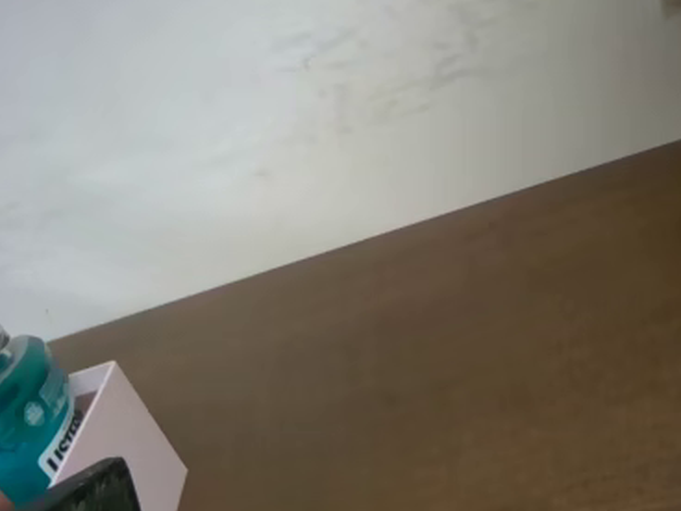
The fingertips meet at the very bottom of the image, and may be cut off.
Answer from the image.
Find the left/right offset of the bottle seen at [8, 417] relative to the tips of the gripper. I need it in millimetres. Answer in a sentence. Answer: Measured left/right from the fingertips, the bottle seen at [8, 417] sits 184 mm to the left.
